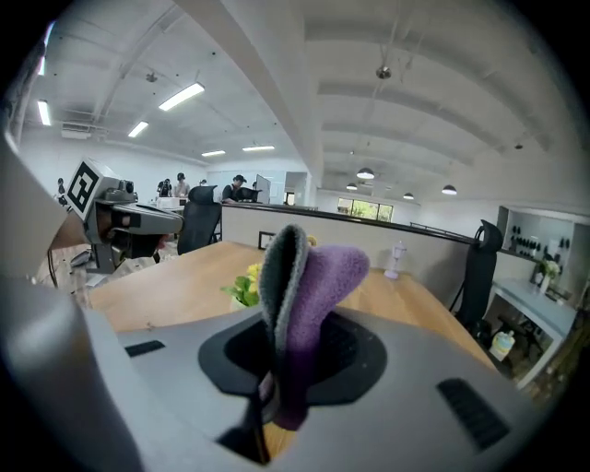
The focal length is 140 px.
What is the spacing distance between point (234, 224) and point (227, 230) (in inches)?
3.04

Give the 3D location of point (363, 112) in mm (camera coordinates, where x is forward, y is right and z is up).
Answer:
(2461, 1605, 2816)

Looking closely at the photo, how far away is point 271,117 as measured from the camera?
123.42 inches

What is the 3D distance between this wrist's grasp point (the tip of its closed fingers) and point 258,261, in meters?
0.59

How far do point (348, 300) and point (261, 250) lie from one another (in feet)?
1.82

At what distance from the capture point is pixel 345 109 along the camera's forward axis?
2.50m

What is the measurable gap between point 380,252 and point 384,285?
0.705ft

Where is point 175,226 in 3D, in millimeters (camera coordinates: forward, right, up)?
(159, -168, 9)

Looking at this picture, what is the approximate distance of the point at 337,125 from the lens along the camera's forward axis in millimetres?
3162

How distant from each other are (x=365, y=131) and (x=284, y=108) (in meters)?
3.10

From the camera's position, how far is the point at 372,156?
424.3 cm

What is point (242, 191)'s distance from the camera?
1443 millimetres

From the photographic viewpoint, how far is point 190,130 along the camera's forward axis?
10.974ft

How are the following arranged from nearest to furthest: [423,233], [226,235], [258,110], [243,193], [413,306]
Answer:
[413,306]
[423,233]
[226,235]
[243,193]
[258,110]

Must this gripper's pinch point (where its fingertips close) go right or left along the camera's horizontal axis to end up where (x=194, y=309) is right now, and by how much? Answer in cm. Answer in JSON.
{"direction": "left", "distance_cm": 26.5}

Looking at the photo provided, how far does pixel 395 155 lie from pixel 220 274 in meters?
5.69

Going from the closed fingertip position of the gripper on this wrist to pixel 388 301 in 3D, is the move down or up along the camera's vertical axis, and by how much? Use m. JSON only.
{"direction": "down", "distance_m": 0.197}

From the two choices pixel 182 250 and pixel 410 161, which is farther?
pixel 410 161

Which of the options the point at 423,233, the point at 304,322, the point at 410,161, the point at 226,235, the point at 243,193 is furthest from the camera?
the point at 410,161

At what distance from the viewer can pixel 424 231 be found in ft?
2.04

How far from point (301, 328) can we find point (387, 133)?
4692 millimetres

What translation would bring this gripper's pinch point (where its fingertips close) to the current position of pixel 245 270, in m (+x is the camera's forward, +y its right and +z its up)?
(0.448, -0.201, -0.106)

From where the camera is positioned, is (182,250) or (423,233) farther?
(182,250)

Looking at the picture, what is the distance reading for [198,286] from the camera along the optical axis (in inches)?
15.48

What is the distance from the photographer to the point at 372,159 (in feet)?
14.44

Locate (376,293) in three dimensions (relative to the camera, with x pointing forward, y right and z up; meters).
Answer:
(0.469, 0.315, -0.237)

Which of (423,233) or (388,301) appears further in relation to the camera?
(423,233)
